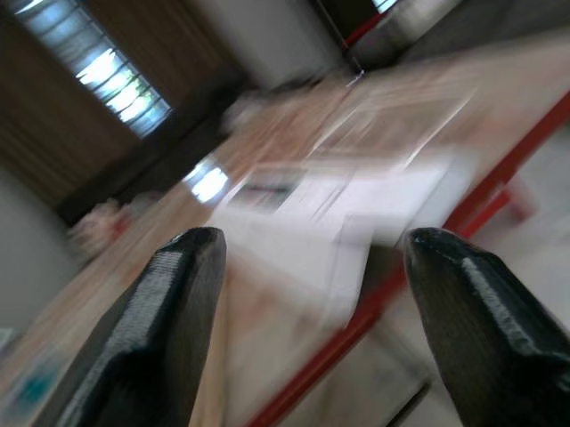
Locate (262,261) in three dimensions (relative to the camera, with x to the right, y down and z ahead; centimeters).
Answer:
(-2.2, 4.4, 33.5)

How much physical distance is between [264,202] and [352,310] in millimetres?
172

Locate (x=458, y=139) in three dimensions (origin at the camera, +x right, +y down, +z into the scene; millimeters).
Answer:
(143, -63, 300)

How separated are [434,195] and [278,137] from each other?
1.636ft

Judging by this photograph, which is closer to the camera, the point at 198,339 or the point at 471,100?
the point at 198,339

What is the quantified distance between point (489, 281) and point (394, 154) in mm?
296

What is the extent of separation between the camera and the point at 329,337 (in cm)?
23.2

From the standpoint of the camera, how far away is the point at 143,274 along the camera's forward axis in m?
0.071

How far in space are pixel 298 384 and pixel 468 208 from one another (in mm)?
161

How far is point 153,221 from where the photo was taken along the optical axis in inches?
32.60

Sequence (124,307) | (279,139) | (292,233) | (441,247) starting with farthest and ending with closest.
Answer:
(279,139) > (292,233) > (441,247) > (124,307)

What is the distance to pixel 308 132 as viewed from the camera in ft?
1.919

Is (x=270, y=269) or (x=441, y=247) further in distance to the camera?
(x=270, y=269)

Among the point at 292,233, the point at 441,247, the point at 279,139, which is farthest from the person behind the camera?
the point at 279,139

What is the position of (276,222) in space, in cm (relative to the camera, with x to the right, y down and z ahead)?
(-0.9, 0.7, 32.3)

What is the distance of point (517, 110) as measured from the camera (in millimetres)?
281

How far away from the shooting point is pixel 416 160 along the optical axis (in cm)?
31.5

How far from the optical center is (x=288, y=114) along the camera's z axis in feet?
2.539

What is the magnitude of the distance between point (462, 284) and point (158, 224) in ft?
2.570

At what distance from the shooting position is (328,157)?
0.439 m

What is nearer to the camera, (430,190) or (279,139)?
(430,190)

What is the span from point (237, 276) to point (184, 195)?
1.632 ft

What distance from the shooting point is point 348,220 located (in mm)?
246
